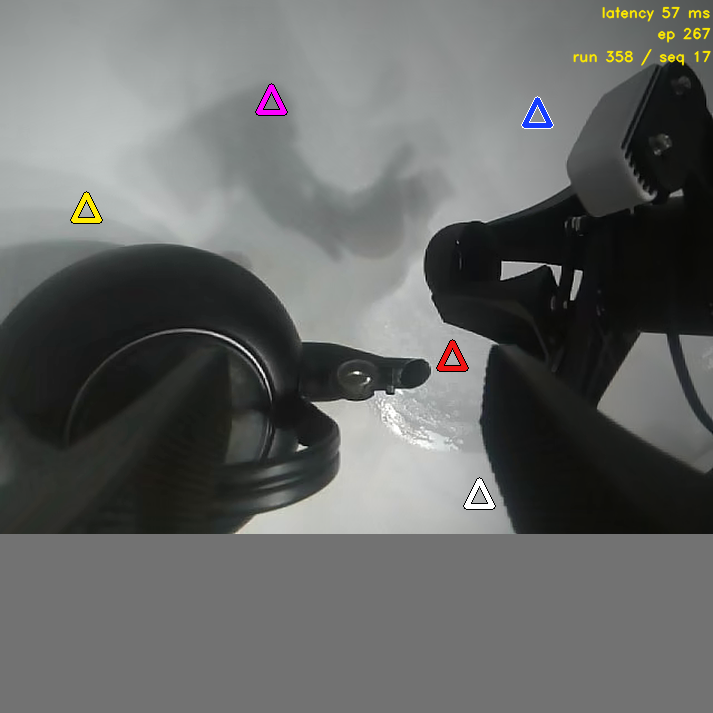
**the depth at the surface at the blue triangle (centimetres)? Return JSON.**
{"estimate_cm": 42.0}

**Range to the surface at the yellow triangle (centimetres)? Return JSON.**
{"estimate_cm": 29.0}

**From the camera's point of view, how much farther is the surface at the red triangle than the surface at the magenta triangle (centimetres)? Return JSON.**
{"estimate_cm": 5.8}

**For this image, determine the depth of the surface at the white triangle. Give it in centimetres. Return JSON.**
{"estimate_cm": 39.9}

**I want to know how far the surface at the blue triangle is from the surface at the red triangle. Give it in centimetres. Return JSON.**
{"estimate_cm": 16.0}

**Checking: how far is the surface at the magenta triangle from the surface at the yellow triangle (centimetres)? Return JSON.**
{"estimate_cm": 10.1}

